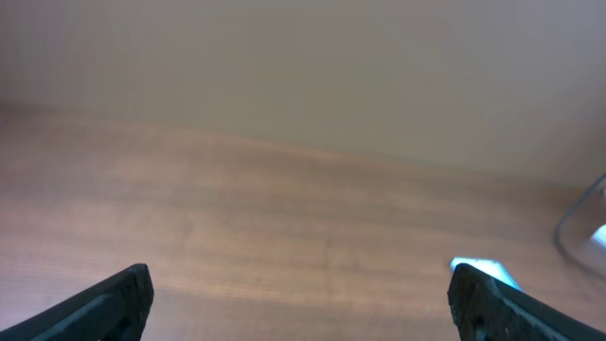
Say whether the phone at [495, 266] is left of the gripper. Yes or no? No.
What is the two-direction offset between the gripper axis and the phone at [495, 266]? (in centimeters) right 25 and down 21
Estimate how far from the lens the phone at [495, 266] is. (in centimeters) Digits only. 40
